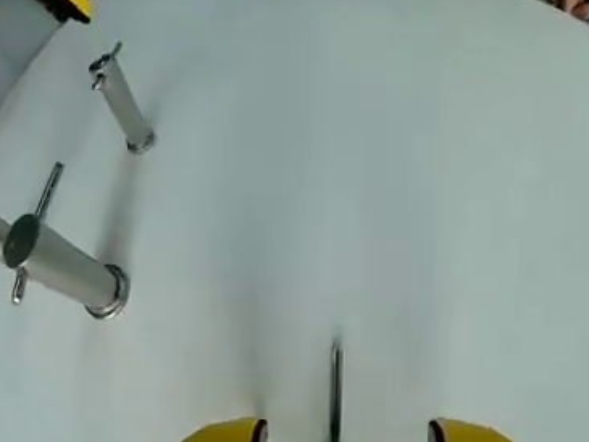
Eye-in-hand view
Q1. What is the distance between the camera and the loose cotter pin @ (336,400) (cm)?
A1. 11.9 centimeters

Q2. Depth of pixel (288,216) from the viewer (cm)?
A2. 15.8 centimeters

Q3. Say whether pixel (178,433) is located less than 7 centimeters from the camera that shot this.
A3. no

